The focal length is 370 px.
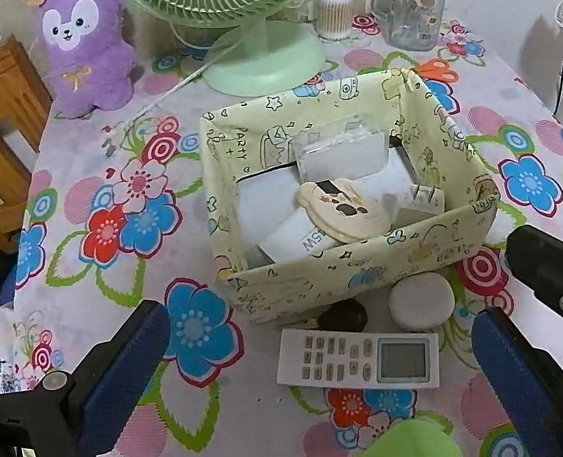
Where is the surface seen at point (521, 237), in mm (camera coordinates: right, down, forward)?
(77, 4, 100)

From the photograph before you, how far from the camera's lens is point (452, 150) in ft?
0.848

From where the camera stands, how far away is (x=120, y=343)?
89mm

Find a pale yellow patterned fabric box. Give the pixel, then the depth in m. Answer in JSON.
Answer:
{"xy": [434, 249], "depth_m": 0.241}

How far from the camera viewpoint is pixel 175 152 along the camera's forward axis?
0.403 meters

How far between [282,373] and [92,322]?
18.7 centimetres

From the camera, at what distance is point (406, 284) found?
0.278 meters

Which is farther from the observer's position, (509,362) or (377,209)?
(377,209)

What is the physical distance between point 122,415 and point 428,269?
0.836ft

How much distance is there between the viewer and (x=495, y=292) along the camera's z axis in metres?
0.281

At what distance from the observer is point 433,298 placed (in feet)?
0.889

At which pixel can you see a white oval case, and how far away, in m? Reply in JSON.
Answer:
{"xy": [421, 300], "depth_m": 0.271}

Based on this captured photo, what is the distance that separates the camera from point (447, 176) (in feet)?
0.906

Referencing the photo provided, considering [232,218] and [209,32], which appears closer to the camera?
[232,218]

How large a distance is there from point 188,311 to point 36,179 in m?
0.302

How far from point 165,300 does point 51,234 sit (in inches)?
7.00

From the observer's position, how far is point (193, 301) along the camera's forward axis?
0.311m

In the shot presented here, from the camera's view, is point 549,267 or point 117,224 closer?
point 549,267

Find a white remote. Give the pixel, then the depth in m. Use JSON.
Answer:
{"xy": [357, 359], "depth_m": 0.254}

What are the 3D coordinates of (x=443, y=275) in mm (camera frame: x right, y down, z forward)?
(141, 43, 297)

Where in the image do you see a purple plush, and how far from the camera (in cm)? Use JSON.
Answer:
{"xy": [84, 34], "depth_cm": 37.1}
